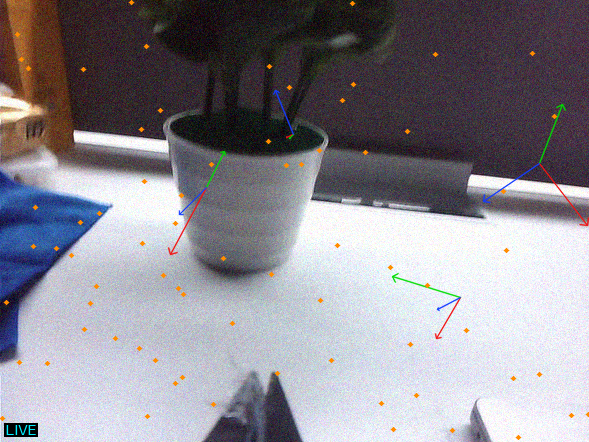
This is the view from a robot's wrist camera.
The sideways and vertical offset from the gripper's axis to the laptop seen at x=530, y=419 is 15.8 centimeters to the right and 16.8 centimeters down.
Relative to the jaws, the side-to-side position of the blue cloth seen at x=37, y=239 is 26.1 centimeters to the left.
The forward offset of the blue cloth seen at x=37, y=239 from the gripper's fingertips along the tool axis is 29.5 centimeters.
